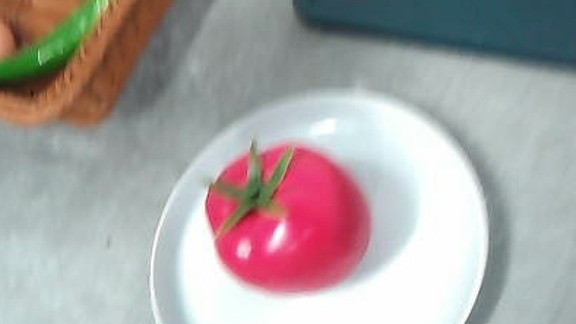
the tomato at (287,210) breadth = 7.9 cm
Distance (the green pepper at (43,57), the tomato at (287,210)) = 26.8 cm
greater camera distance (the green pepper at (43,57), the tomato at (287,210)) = the green pepper
